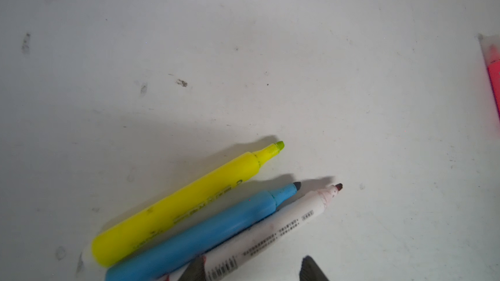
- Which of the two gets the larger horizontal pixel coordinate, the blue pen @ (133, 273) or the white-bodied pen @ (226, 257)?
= the white-bodied pen
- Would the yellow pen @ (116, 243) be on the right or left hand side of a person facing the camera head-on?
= right
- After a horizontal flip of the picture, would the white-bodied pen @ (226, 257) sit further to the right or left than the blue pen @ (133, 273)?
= left
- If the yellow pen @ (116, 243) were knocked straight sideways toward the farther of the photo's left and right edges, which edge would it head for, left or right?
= right
